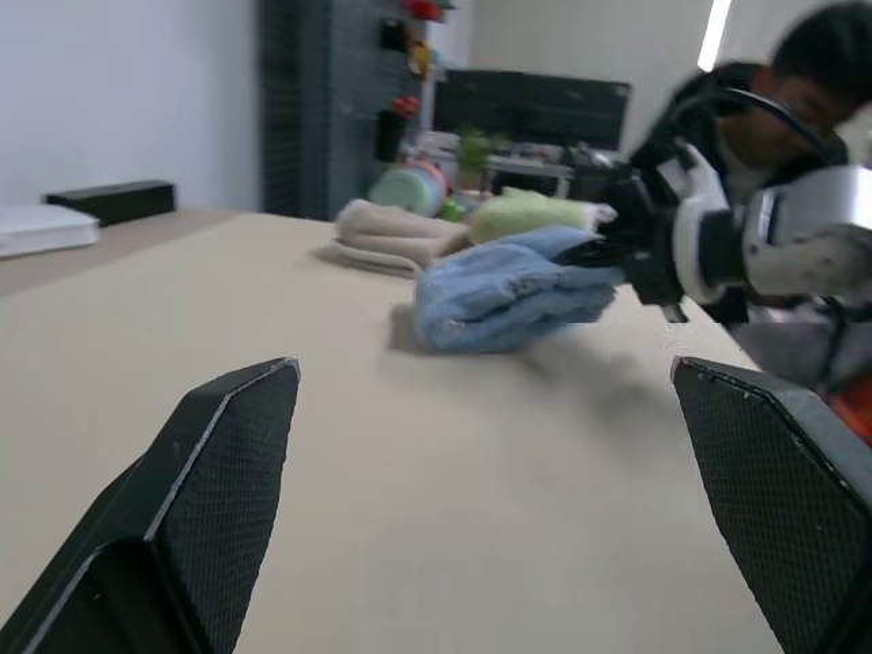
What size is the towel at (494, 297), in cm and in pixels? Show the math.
Real span ~ 12.6 cm
Edge pixels: (414, 323), (589, 268)
Span in pixels = sqrt((589 - 414)**2 + (323 - 268)**2) = 183 px
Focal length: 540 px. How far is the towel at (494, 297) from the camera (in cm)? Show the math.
Depth = focal length * real span / span in pixels = 540 * 12.6 / 183 = 37.2 cm
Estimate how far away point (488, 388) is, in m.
0.34
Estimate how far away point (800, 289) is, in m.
0.29
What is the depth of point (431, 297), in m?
0.39
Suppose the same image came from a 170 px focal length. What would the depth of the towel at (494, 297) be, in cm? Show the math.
Depth = focal length * real span / span in pixels = 170 * 12.6 / 183 = 11.7 cm
